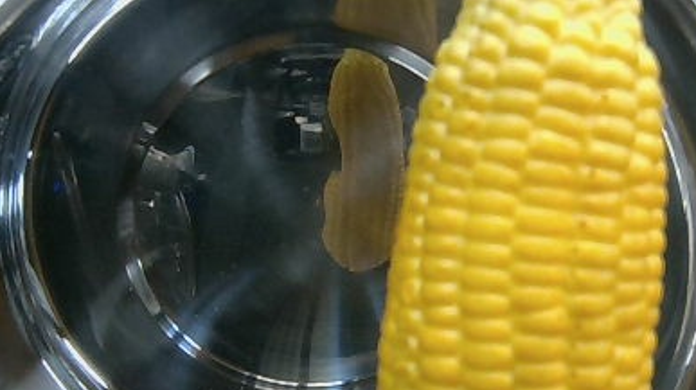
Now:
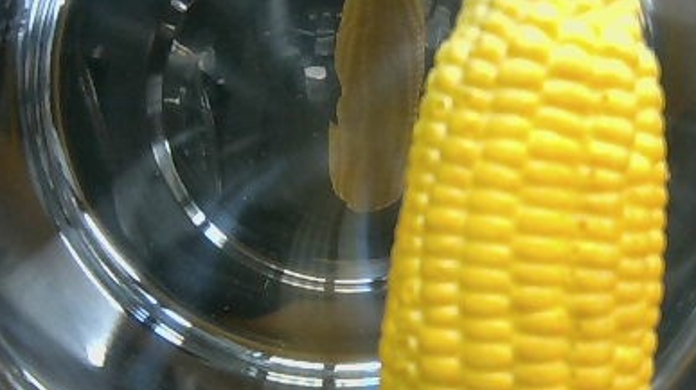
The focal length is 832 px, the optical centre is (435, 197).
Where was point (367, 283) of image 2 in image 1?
[339, 385]
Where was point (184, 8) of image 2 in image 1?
[155, 129]
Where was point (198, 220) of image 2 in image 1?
[172, 332]
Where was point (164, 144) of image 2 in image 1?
[137, 263]
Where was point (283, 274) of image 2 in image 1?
[256, 380]
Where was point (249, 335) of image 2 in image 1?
out of view
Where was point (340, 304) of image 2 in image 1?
out of view
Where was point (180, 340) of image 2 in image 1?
out of view
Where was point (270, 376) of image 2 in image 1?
out of view
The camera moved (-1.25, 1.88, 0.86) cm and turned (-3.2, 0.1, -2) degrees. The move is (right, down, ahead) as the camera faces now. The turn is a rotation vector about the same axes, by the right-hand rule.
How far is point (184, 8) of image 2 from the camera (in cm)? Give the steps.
Match in image 1: (155, 129)
Lens distortion: small
With the camera's turn undone = (155, 129) rotated by (3.2, -0.1, 2) degrees = (155, 72)
Shift in y = 72 − 8 = 64 px
Pixels from centre = 72 − 197 = -125 px
Depth = (focal length × move down − pixels from centre × move ahead) / shift = (832 × 1.88 − (-125) × 0.86) / 64 = (1564.16 − (-107.5)) / 64 = 1671.66 / 64 = 26.1 cm
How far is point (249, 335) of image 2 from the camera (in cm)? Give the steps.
Match in image 1: out of view, so can't triangulate
Depth by eye ≈ 29.9 cm
